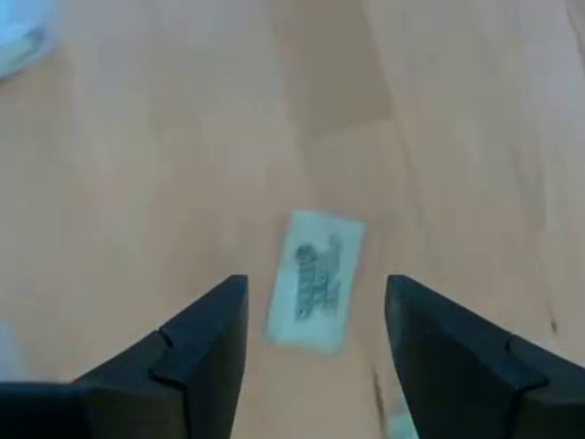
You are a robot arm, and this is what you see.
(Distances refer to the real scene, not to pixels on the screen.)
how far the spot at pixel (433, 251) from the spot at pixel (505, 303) 4.1 centimetres.
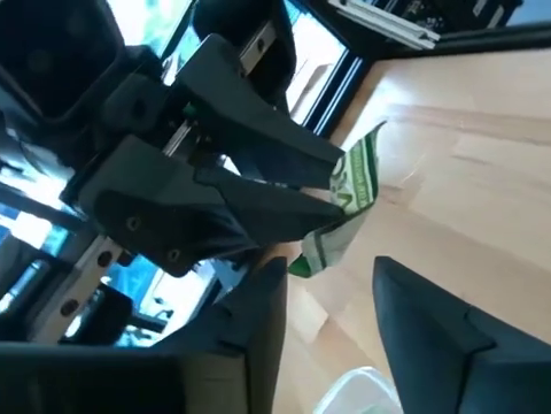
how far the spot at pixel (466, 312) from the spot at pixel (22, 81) 14.9 centimetres.
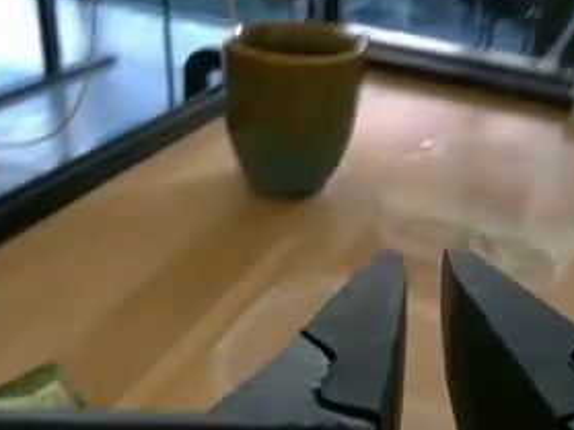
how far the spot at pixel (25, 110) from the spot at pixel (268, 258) 267.2 centimetres.
